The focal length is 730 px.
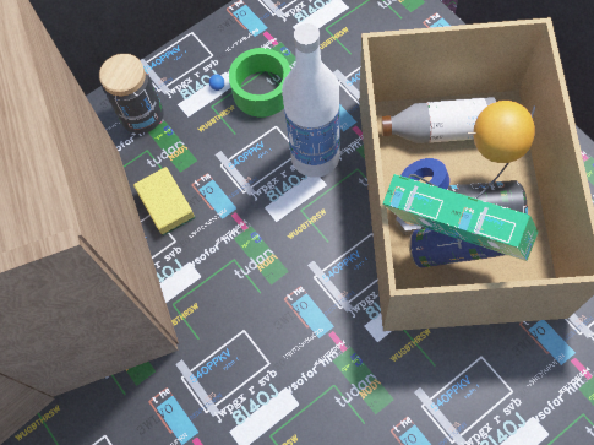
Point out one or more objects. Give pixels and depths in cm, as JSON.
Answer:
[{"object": "sponge", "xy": [164, 201], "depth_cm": 108.8}, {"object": "jar", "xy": [131, 93], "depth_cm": 107.1}, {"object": "bottle", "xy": [311, 107], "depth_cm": 94.4}]

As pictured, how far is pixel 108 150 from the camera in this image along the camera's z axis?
1.042 meters

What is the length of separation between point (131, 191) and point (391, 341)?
0.458 m

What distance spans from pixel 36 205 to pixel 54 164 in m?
0.043

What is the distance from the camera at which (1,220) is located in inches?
25.97

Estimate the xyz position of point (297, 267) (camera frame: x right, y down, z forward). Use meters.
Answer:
(0.000, 0.067, 1.066)

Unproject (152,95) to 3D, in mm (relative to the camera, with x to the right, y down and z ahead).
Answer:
(-219, -193, 1110)

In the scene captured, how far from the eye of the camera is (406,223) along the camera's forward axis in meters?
1.058

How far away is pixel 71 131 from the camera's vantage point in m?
0.795

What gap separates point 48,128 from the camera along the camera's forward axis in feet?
2.279

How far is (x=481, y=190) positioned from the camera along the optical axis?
3.325 ft

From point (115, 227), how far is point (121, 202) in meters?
0.133

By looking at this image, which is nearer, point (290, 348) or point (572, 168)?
point (572, 168)

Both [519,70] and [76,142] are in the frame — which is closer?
[76,142]

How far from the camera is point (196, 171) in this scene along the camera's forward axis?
3.733 ft

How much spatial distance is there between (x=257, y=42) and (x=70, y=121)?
0.493m

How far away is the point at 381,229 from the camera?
92.4 centimetres
